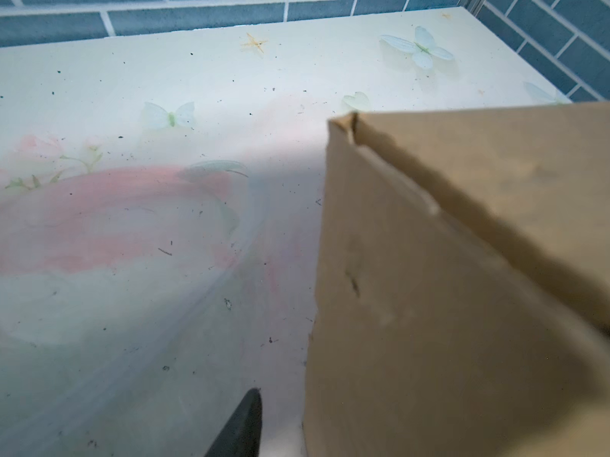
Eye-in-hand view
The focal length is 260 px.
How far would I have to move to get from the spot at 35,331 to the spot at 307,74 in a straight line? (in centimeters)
About 31.8 centimeters apart.
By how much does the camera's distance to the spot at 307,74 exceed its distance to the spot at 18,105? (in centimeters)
Just about 9.3 centimeters.
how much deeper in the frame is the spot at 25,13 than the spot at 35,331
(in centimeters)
Roughly 11.8 centimeters farther from the camera.
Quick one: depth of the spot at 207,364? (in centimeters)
15.3 centimeters, roughly.
